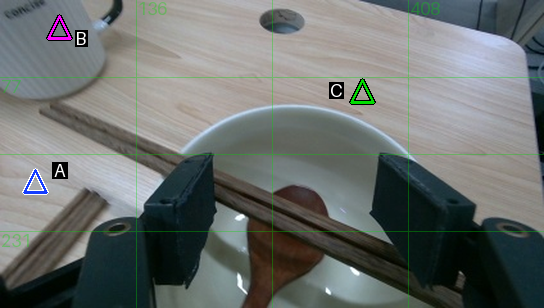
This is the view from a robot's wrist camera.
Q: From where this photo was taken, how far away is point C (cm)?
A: 24.8 cm.
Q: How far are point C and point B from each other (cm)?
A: 24.1 cm.
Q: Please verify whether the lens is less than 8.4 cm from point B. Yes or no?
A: No.
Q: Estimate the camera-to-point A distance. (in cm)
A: 18.9 cm.
